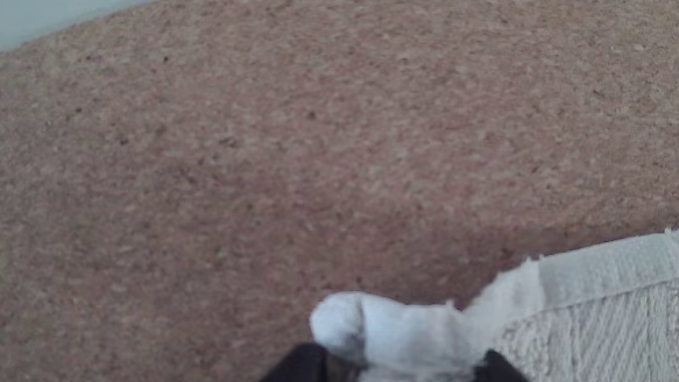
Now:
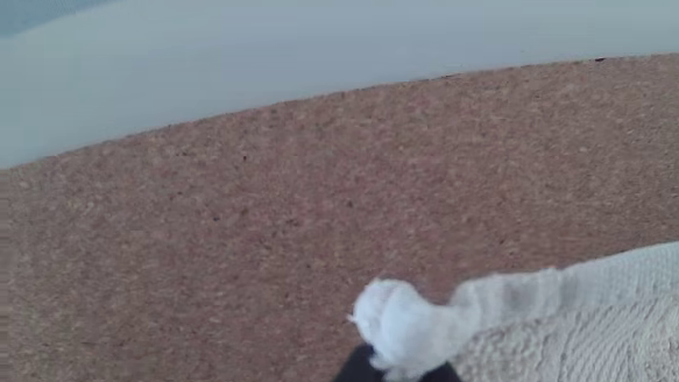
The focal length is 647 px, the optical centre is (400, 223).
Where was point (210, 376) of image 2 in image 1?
[113, 369]
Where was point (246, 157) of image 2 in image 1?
[167, 57]
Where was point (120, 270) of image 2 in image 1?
[3, 221]
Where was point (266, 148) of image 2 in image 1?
[194, 43]
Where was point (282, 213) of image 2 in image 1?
[214, 131]
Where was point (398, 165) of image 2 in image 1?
[383, 60]
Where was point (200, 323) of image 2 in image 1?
[100, 292]
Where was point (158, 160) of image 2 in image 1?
[56, 69]
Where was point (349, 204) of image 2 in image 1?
[311, 115]
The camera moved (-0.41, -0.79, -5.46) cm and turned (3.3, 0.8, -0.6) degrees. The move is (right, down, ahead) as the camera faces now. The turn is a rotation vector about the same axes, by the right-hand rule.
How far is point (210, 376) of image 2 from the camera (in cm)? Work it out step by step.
In image 1: (113, 369)
Lens distortion: too large to triangulate
Estimated depth ≈ 15.2 cm
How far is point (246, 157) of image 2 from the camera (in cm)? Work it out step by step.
In image 1: (167, 57)
Lens distortion: too large to triangulate
Estimated depth ≈ 16.5 cm
